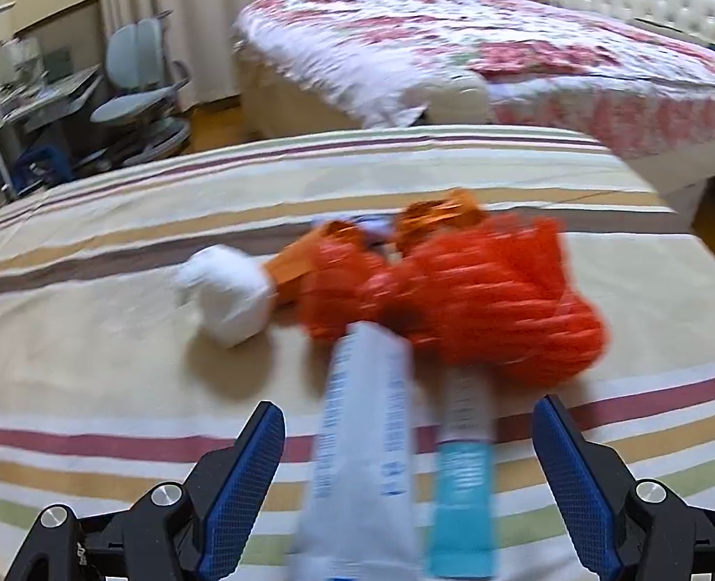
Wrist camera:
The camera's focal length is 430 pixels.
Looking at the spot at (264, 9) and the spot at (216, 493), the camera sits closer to the spot at (216, 493).
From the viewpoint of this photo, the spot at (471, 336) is 0.142 metres away.
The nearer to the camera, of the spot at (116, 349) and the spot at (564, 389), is the spot at (564, 389).
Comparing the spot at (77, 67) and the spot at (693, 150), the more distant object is the spot at (77, 67).
